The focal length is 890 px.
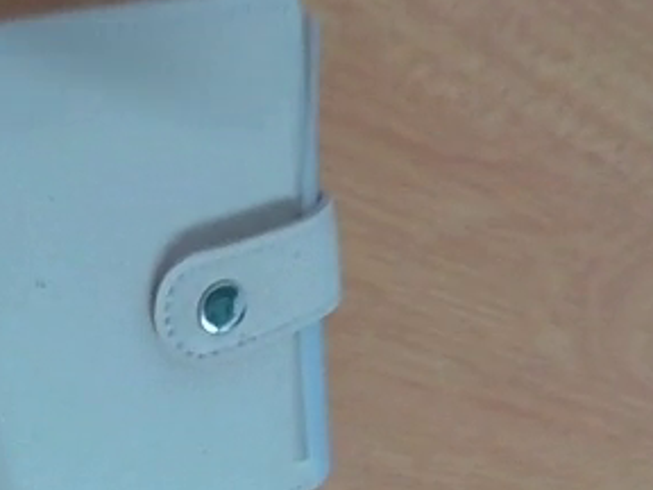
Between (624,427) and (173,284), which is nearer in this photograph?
(173,284)

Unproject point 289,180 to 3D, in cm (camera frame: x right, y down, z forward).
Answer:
(-0.7, -1.2, 16.6)

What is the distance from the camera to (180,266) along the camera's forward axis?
0.153 metres

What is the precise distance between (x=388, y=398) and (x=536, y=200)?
0.061 metres

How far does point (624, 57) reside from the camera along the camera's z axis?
23.8 centimetres

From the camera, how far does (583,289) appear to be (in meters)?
0.249

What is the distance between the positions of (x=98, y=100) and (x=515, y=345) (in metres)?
0.138

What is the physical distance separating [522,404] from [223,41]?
0.139 metres

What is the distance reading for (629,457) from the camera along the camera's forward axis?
27.9 cm

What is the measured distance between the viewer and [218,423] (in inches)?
6.70

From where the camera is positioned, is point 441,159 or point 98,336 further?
point 441,159

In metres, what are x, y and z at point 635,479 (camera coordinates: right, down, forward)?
(0.092, 0.071, 0.283)

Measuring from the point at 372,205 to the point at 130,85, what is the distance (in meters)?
0.074

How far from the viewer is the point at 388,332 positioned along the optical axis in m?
0.213

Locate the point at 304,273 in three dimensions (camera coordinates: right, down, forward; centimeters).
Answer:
(-0.4, 0.5, 17.0)

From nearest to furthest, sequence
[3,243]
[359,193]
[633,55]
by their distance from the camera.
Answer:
[3,243]
[359,193]
[633,55]

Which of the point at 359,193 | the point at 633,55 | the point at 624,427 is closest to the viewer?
the point at 359,193

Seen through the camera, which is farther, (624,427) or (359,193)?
(624,427)

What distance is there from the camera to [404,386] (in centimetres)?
22.0

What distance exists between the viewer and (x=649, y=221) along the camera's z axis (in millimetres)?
258

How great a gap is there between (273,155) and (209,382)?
0.044 meters

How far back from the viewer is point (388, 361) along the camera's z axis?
215 mm

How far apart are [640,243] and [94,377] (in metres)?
0.165
